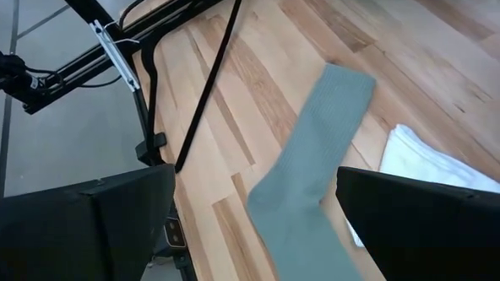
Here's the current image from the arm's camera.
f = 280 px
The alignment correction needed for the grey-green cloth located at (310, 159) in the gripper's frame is 10.1 centimeters right and 12.0 centimeters down.
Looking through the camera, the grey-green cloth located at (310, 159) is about 39.0 centimeters away.
